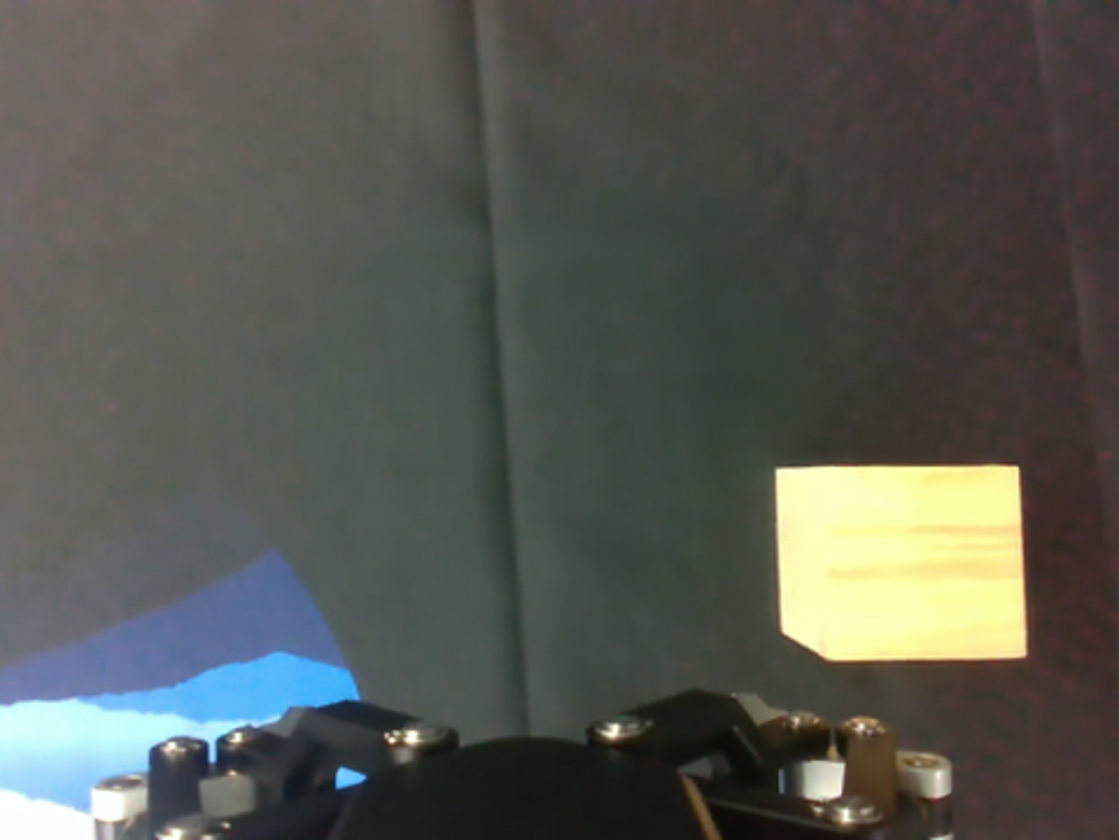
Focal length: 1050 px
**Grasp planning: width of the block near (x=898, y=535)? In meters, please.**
0.078 meters.

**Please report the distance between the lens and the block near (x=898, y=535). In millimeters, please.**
324 millimeters.

